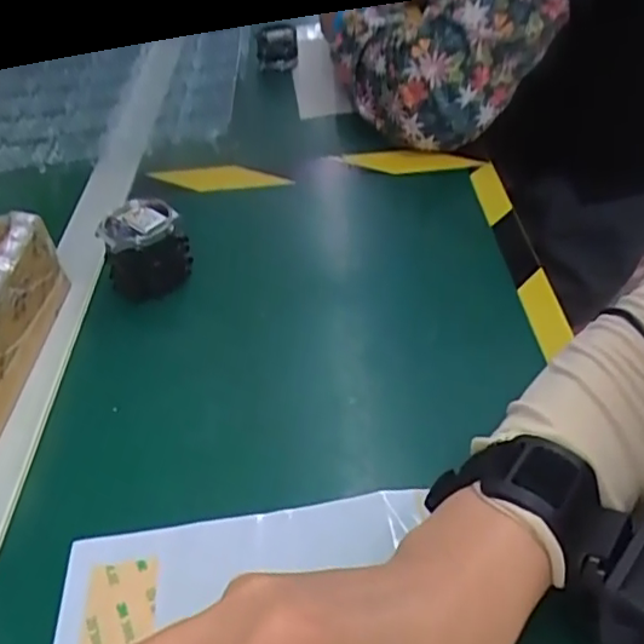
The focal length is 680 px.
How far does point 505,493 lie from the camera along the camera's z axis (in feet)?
0.801

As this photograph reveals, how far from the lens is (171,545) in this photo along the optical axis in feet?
1.023

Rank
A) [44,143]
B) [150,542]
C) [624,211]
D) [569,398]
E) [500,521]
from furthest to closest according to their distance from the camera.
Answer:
[624,211] → [44,143] → [150,542] → [569,398] → [500,521]

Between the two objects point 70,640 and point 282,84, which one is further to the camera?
point 282,84

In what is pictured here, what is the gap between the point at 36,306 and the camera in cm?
41.5

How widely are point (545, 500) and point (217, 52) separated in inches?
25.81

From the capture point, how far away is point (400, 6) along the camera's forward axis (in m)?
0.574

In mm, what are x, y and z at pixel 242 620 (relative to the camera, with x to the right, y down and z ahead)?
(-22, 81, 186)

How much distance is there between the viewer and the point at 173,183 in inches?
23.10

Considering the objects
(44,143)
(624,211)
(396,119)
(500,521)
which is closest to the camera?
(500,521)

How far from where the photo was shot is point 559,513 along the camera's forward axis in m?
0.240

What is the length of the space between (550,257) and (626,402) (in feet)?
1.675

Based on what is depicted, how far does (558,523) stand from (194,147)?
0.475 meters

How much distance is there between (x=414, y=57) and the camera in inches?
21.11

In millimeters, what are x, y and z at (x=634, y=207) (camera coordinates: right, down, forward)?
(354, -129, 772)

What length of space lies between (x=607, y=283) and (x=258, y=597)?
75.0 centimetres

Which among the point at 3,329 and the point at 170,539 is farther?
the point at 3,329

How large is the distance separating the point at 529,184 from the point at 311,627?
62.7 cm

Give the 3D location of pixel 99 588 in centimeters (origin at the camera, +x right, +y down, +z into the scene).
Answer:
(-9.7, 11.7, 29.9)

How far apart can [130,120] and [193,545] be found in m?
0.460

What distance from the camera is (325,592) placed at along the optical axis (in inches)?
7.88

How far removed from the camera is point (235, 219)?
1.844ft

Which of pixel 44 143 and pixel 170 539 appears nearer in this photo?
pixel 170 539
